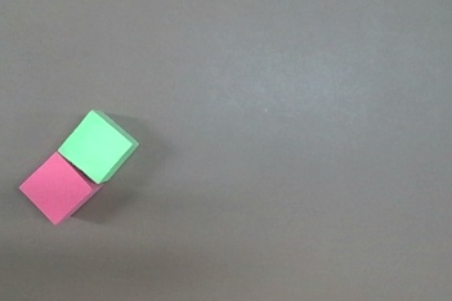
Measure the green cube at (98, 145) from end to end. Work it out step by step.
Actual span ≈ 6.6 cm
Edge pixels: (78, 169), (117, 124)
Apparent span = sqrt((117 - 78)^2 + (169 - 124)^2) = 60 px
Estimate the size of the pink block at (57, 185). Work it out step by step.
Actual span ≈ 6.2 cm
Edge pixels: (39, 167), (79, 207)
Apparent span = sqrt((79 - 39)^2 + (207 - 167)^2) = 57 px
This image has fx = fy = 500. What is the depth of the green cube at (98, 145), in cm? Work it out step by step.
Distance = focal length * actual span / apparent span = 500 * 6.6 / 60 = 55.0 cm
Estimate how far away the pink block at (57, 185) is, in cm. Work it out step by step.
Distance = focal length * actual span / apparent span = 500 * 6.2 / 57 = 54.4 cm
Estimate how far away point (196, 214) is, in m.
0.614
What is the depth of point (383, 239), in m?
0.616
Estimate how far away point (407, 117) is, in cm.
60.1
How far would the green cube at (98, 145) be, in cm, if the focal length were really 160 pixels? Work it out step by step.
Distance = focal length * actual span / apparent span = 160 * 6.6 / 60 = 17.6 cm
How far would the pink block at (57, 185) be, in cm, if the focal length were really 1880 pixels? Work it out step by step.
Distance = focal length * actual span / apparent span = 1880 * 6.2 / 57 = 204.5 cm
